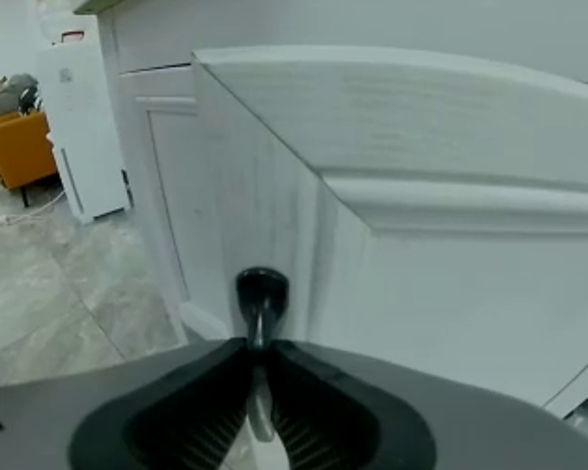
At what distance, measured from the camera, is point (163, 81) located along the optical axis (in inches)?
10.44

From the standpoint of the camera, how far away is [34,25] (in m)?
0.748

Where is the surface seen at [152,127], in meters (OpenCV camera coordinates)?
(-0.183, -0.138, 0.321)

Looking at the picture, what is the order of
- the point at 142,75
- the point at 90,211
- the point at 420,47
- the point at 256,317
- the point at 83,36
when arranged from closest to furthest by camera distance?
the point at 256,317 < the point at 420,47 < the point at 142,75 < the point at 83,36 < the point at 90,211

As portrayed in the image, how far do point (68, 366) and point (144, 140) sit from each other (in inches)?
27.49

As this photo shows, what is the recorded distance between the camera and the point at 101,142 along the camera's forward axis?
43.62 inches

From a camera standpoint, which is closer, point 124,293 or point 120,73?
point 120,73

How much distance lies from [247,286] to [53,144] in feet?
4.746

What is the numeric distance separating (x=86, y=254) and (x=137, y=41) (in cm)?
106.9

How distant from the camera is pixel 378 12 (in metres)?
0.139

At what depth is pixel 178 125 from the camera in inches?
11.47

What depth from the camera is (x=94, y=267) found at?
0.946 m

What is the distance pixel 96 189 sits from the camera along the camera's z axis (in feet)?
3.859

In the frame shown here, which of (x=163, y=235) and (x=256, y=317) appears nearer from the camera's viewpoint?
(x=256, y=317)

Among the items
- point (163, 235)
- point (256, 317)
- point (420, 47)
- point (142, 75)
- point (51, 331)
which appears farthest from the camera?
point (51, 331)

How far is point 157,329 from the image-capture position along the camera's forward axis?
0.750 m

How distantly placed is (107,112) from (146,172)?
1073 millimetres

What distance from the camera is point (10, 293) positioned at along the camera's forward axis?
0.776 m

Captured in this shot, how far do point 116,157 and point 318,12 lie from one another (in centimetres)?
138.0

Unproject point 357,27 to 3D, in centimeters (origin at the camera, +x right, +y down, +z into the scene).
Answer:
(4.3, -12.9, 15.0)

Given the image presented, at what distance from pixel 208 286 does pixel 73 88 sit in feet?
3.901

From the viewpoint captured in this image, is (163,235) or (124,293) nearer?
(163,235)

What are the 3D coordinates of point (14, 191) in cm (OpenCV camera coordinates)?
(-214.4, -29.3, 155.5)
